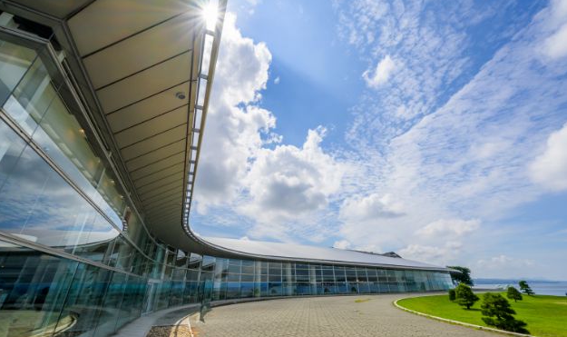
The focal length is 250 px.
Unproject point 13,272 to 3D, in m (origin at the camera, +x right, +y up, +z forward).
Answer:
(-4.13, -1.60, 3.79)

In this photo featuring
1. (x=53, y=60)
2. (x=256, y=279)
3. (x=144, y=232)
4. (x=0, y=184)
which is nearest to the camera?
(x=0, y=184)

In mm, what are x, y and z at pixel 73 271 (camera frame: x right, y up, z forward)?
(-4991, -2437, 5890)

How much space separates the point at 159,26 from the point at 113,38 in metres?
0.75

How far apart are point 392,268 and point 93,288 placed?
44.9 metres

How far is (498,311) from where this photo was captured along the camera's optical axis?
11665 mm

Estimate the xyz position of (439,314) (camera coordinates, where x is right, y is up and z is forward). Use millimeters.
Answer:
(10072, -9440, 16218)

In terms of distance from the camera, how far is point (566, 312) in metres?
17.5

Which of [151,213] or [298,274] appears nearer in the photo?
[151,213]

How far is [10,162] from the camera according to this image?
11.2ft

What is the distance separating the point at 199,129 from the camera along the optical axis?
6.85 meters

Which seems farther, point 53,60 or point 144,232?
point 144,232

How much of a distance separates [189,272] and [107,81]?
26.9 m

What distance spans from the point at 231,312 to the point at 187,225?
750 centimetres

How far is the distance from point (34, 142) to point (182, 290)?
85.3 ft

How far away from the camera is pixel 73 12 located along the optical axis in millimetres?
3558

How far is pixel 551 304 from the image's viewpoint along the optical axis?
22.6m

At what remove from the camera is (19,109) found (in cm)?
342

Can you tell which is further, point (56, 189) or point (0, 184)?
point (56, 189)

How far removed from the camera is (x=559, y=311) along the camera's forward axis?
59.6ft

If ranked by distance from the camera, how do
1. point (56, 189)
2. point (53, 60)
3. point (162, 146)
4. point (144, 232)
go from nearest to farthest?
point (53, 60) < point (56, 189) < point (162, 146) < point (144, 232)

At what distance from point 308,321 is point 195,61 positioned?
14.2 m

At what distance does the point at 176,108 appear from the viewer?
19.7 ft
